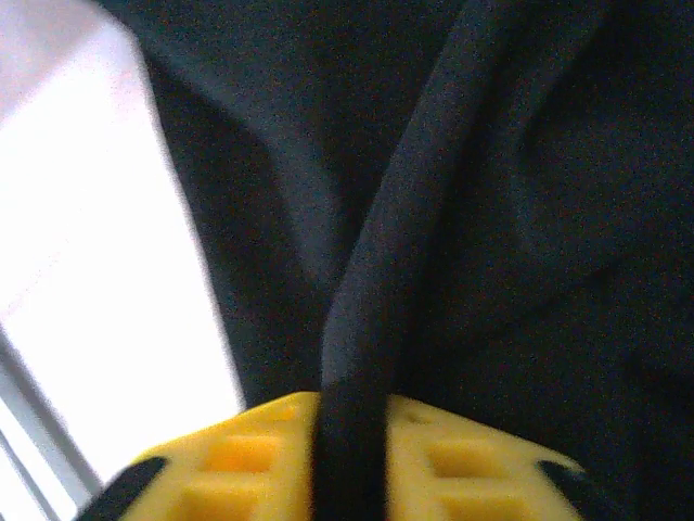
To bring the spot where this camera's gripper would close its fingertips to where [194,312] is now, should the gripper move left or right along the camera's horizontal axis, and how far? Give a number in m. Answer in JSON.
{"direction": "left", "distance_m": 0.064}

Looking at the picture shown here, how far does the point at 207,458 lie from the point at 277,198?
116 mm

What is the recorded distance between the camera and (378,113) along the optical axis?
15.5cm

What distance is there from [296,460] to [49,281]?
20.4cm

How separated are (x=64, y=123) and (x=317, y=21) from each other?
0.144m

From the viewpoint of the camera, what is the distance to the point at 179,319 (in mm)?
181

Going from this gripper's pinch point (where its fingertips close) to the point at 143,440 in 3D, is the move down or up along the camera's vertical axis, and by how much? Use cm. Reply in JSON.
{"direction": "down", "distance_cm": 4.4}

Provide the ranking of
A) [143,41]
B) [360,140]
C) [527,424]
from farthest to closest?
[143,41] → [360,140] → [527,424]

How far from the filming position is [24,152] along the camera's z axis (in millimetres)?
224

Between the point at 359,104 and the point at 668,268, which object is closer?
the point at 668,268

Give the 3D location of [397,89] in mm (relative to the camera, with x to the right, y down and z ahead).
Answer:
(19, -62, 154)

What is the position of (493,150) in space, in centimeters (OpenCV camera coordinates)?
(4.6, -3.4, 13.2)

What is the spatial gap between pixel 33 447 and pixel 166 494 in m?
0.209

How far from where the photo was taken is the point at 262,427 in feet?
0.242

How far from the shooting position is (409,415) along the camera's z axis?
79 mm

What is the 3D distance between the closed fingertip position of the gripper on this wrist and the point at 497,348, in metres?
0.057

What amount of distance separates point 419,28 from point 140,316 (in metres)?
0.164

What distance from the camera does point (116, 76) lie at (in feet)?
0.668

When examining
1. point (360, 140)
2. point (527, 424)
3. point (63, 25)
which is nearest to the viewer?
point (527, 424)

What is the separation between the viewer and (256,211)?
16.9 cm

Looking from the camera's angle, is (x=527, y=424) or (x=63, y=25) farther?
(x=63, y=25)

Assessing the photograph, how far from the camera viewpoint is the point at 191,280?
7.08 inches

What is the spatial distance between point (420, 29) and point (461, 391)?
125 millimetres

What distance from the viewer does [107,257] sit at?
0.198 meters

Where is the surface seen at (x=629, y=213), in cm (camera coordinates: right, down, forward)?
(8.5, -1.4, 12.7)

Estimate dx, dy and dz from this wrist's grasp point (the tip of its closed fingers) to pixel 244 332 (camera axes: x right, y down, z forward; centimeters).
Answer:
(-3.7, -0.8, 6.0)
